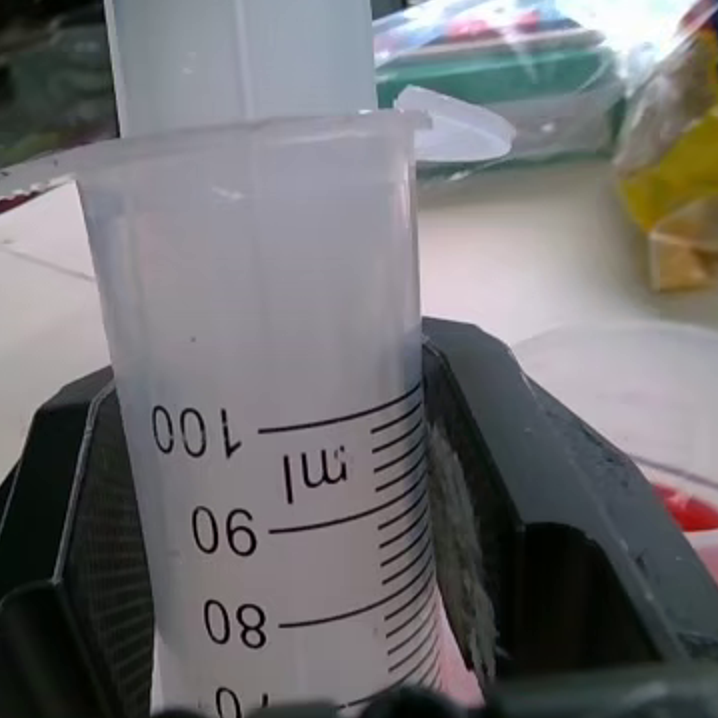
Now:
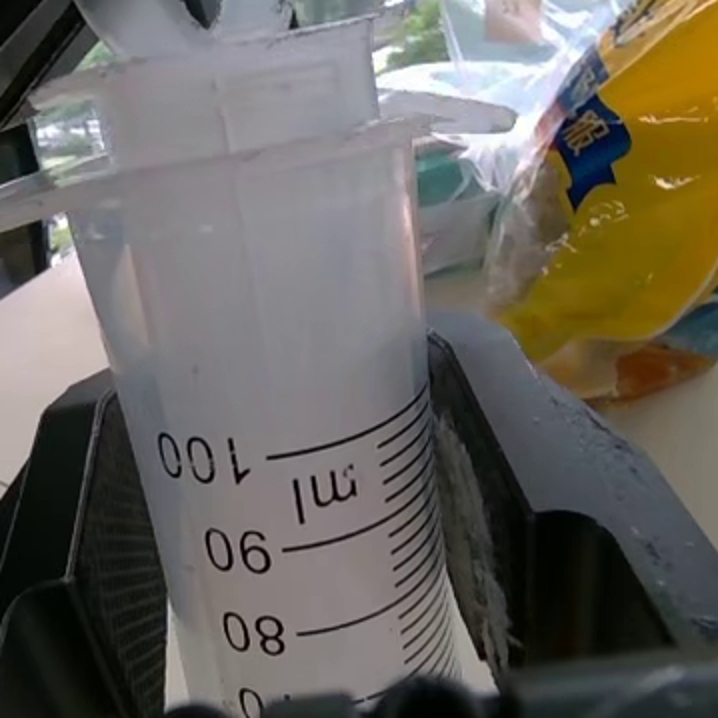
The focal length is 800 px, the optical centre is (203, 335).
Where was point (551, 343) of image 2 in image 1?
[675, 202]
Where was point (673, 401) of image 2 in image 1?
out of view
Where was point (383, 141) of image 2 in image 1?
moved
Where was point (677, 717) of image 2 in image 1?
on the gripper
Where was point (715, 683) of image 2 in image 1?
on the gripper
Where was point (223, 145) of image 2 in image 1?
moved
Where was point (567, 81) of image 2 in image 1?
out of view
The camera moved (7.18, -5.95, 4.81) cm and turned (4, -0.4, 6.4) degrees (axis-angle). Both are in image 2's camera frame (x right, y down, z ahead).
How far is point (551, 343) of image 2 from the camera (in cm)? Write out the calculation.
In image 1: (675, 202)
Lens distortion: small
Corrected for the turn = (675, 202) rotated by (-4, 0.4, -6.4) degrees = (663, 207)
Disparity in y = 207 − 343 = -136 px
Pixels from centre = 207 − 335 = -128 px
Depth = (focal length × move down − pixels from centre × move ahead) / disparity = (800 × (-5.95) − (-128) × 4.81) / (-136) = (-4760 − (-615.68)) / (-136) = -4144.32 / (-136) = 30.5 cm
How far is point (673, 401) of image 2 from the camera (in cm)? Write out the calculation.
In image 1: out of view, so can't triangulate
Depth by eye ≈ 29.1 cm
